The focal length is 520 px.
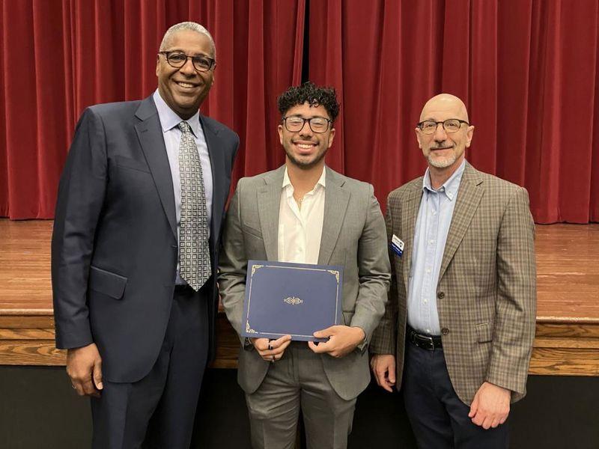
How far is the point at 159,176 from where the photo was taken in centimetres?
129

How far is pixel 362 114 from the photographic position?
361 centimetres

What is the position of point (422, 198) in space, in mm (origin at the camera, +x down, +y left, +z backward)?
(-74, -354, -1489)

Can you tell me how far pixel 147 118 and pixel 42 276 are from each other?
1277 mm

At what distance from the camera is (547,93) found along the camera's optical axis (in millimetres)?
3504

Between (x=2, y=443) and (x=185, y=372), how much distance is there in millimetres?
985

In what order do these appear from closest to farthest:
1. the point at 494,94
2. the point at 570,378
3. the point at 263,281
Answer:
the point at 263,281
the point at 570,378
the point at 494,94

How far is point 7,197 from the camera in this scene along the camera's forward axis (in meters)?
3.81

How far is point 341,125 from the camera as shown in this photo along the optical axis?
3578mm

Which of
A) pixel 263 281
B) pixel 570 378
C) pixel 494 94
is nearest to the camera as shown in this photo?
pixel 263 281

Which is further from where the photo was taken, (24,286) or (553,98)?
(553,98)

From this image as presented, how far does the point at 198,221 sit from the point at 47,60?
115 inches

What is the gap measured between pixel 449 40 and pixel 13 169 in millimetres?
3156

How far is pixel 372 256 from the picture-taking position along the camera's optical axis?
4.68ft

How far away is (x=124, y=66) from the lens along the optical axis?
3.63 metres

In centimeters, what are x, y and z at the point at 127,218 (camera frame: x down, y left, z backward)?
(-2, 42, -128)

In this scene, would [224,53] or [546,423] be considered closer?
[546,423]

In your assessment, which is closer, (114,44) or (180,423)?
(180,423)

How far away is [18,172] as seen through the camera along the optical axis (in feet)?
12.2

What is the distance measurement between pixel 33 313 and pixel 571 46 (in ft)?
11.7

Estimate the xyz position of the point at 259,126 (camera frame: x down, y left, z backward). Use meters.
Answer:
(-0.67, 0.28, -3.57)

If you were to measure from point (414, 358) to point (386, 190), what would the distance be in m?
2.28

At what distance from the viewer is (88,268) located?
1.28 m
